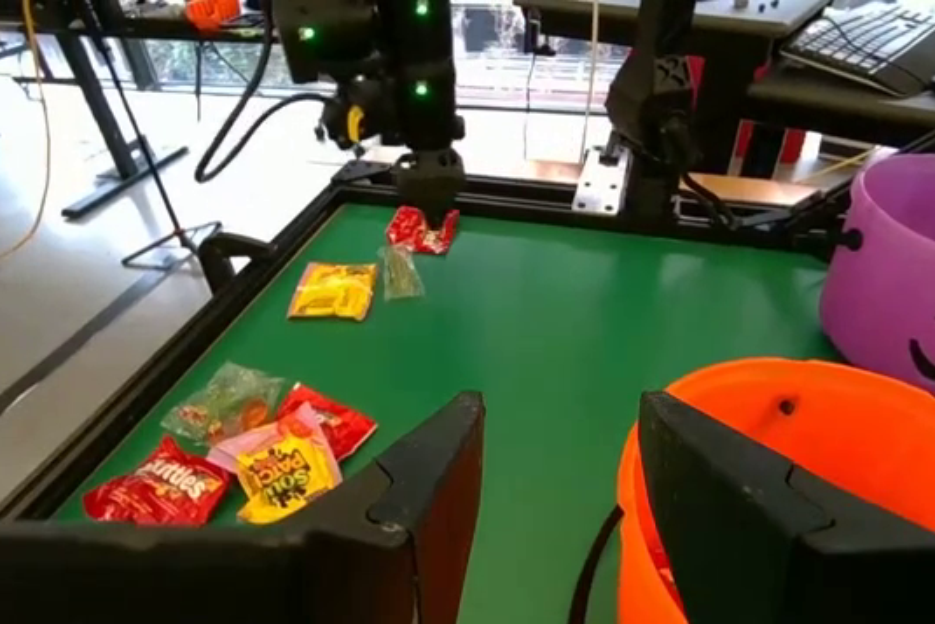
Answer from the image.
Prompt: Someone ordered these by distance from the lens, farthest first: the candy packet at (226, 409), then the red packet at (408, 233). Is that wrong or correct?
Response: wrong

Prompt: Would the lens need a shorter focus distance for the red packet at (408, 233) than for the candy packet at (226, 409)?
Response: no

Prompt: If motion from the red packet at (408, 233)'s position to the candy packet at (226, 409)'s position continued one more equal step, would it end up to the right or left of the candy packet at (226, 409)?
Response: left

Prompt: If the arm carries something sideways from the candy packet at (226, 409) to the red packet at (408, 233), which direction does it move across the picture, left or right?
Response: right

